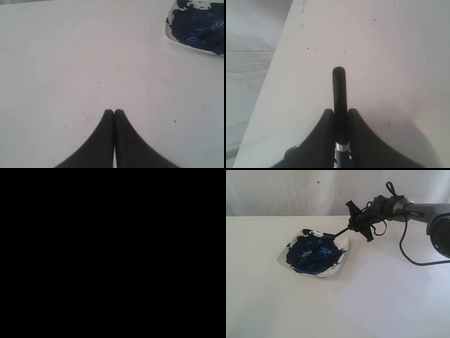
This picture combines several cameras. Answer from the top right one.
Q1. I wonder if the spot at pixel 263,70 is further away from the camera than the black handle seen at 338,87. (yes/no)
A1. yes

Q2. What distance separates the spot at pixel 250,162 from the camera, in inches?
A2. about 21.2 in

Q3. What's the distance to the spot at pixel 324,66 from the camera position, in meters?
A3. about 0.228 m

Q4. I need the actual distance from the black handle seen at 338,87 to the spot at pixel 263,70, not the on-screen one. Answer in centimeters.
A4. about 41.9 cm

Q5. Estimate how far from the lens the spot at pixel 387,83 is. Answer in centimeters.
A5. about 16.4 cm

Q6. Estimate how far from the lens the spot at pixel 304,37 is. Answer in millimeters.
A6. about 253 mm

